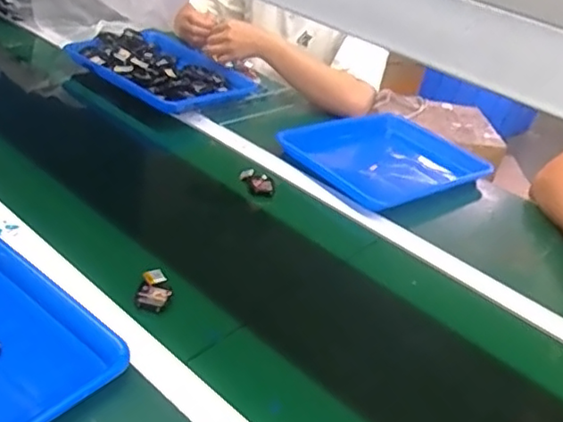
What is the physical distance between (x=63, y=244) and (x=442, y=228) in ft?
2.128

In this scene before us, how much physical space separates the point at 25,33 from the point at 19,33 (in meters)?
0.021

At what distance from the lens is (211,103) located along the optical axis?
3.527 feet

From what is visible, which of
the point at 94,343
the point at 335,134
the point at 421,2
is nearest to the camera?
the point at 421,2

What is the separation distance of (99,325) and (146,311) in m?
0.084

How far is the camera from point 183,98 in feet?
3.370

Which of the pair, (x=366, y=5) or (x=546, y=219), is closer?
(x=366, y=5)

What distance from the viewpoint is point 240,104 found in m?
1.168

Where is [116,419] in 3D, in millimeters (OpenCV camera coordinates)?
(-150, 190, 530)

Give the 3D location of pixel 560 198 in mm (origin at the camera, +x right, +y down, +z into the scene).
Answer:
(425, -17, 1009)

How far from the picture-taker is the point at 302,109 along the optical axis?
1292 mm

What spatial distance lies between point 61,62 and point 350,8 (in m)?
1.106

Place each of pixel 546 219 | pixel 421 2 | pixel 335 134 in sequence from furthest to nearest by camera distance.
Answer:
1. pixel 335 134
2. pixel 546 219
3. pixel 421 2

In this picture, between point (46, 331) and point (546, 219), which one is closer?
point (46, 331)

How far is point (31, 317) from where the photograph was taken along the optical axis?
0.584 metres

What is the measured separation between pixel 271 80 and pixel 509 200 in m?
0.514

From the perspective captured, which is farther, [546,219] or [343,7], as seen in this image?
[546,219]

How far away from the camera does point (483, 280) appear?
82.0 cm

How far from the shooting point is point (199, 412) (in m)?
0.559

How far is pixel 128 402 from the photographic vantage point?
54.4cm

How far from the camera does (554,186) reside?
102.9 centimetres

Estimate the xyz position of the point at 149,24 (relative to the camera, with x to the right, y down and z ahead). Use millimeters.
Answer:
(-309, -429, 1407)

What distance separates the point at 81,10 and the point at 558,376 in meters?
1.134
